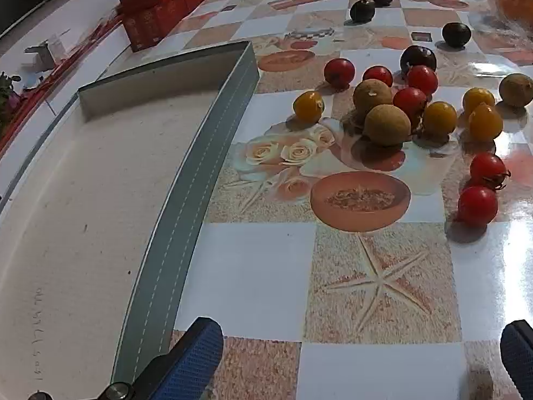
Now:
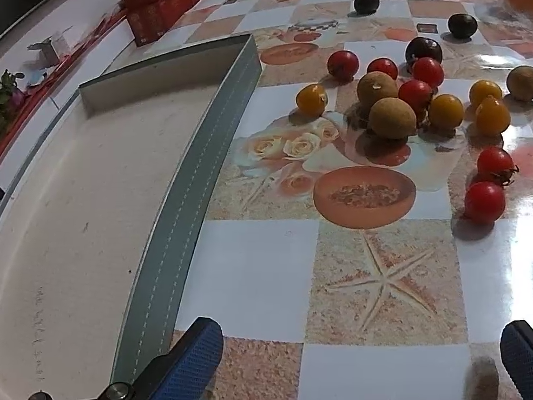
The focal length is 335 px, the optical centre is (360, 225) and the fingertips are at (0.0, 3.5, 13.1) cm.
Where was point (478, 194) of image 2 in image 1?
[471, 198]
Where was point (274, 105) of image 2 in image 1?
[272, 111]
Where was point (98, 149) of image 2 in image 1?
[97, 152]
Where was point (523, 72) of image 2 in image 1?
[515, 80]
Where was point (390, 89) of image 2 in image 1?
[385, 96]
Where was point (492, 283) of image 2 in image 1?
[485, 284]
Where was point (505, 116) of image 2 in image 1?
[498, 123]
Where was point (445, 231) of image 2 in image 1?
[438, 234]
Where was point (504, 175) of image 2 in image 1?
[496, 180]
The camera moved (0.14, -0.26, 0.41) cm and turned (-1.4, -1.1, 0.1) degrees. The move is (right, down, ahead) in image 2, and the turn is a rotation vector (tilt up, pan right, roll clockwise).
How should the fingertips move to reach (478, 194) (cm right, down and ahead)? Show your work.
Match in image 1: (471, 198)
Lens distortion: small
Corrected for the turn = (471, 198) rotated by (1.4, 1.1, -0.1) degrees = (478, 189)
Shift in y = 189 − 194 = -5 px, too small to triangulate
Depth ≈ 14.7 cm
Right of the camera ≈ 5.5 cm
Down from the camera ≈ -1.4 cm
Offset = (right, down, depth) − fingertips = (5.5, -1.4, 14.7) − (0.0, 3.5, 13.1) = (5.5, -4.9, 1.6) cm
Between the fingers? no
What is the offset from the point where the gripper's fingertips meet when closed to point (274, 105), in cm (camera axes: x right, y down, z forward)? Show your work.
Match in image 1: (272, 111)
Lens distortion: small
Corrected for the turn = (272, 111) rotated by (1.4, 1.1, -0.1) degrees = (278, 103)
Shift in x = 278 − 274 = 4 px, too small to triangulate
Depth ≈ 21.8 cm
Right of the camera ≈ -6.0 cm
Down from the camera ≈ -8.4 cm
Offset = (right, down, depth) − fingertips = (-6.0, -8.4, 21.8) − (0.0, 3.5, 13.1) = (-6.0, -11.9, 8.7) cm
Between the fingers? no
